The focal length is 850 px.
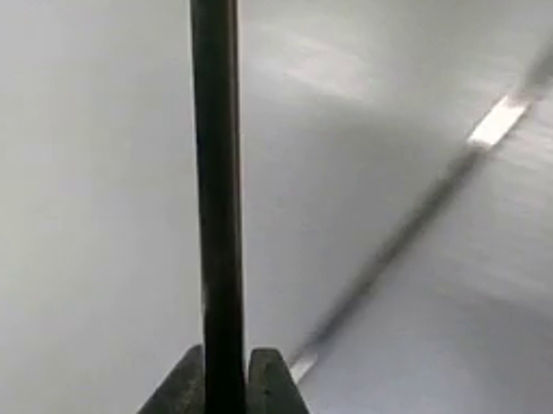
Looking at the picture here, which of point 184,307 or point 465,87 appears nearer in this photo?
point 465,87

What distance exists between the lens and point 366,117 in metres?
0.240

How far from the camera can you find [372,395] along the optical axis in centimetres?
24.2

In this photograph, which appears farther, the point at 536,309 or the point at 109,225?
the point at 109,225

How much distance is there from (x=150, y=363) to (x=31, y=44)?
0.387 ft

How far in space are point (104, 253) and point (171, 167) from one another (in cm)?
4.0

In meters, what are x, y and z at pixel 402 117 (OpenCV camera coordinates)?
(0.034, -0.024, 0.235)

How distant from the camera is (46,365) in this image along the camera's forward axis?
0.300m

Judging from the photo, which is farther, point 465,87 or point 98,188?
point 98,188

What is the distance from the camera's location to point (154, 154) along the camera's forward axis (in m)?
0.274

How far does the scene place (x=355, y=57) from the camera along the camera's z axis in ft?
0.789

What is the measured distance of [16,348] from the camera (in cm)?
30.6

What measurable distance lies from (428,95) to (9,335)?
0.176 metres

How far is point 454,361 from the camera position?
0.230 metres

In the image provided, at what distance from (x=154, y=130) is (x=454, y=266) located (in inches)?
4.16

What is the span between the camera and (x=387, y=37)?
23.6 cm

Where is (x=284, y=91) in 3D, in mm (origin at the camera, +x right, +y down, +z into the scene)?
(2, -33, 251)

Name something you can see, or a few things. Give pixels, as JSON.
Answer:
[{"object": "thin dark stick", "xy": [212, 72]}]
